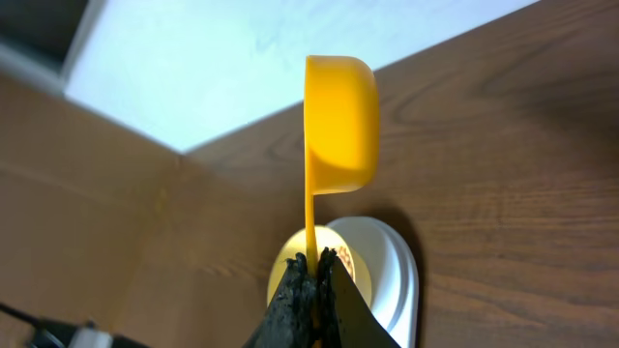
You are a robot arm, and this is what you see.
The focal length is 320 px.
Question: What's the approach distance from the fingertips to the bright yellow scoop at (x=340, y=111)? Reply in plain English.
Answer: In the pointing direction, the distance still to close between the jaws and the bright yellow scoop at (x=340, y=111) is 41mm.

Question: The bright yellow scoop at (x=340, y=111): does the gripper go up or down in its camera picture to point straight at it? Reply in plain English.
Answer: Aiming the end effector at the bright yellow scoop at (x=340, y=111) requires, in the camera image, a move up.

Question: sideways offset the bright yellow scoop at (x=340, y=111) vs gripper
Reply in plain English.
Answer: The side-to-side move that centers the gripper on the bright yellow scoop at (x=340, y=111) is 12mm right.

